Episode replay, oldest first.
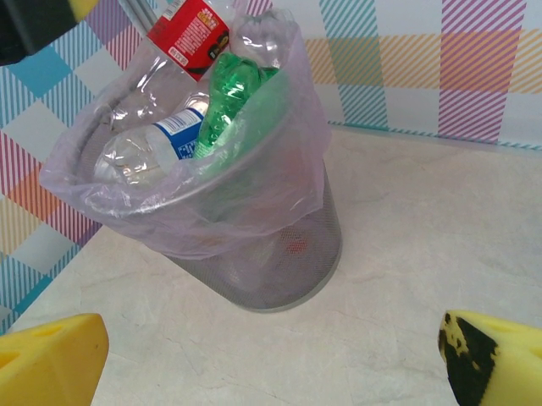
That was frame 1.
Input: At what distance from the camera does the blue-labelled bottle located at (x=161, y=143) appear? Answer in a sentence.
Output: I'd say 11.1 inches.
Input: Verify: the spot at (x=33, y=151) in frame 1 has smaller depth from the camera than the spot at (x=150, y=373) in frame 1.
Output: No
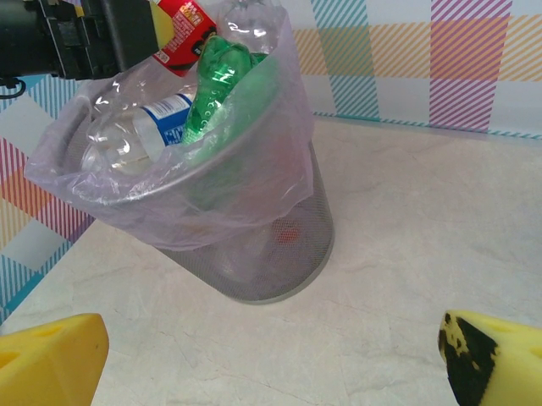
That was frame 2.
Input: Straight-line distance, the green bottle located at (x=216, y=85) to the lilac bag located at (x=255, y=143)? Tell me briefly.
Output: Estimated: 2.1 inches.
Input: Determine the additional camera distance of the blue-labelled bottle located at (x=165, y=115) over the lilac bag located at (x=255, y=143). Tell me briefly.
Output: About 1.7 inches further away.
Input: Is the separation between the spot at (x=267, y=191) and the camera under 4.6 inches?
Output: No
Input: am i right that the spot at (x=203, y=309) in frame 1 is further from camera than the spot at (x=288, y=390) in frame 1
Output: Yes
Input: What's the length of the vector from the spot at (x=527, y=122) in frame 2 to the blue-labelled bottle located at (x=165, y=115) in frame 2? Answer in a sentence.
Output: I get 19.8 inches.
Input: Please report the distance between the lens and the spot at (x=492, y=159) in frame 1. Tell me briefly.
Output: 19.2 inches.
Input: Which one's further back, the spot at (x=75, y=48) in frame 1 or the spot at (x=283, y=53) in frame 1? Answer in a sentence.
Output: The spot at (x=75, y=48) in frame 1 sits farther back.
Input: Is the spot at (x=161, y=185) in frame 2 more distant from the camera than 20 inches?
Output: No
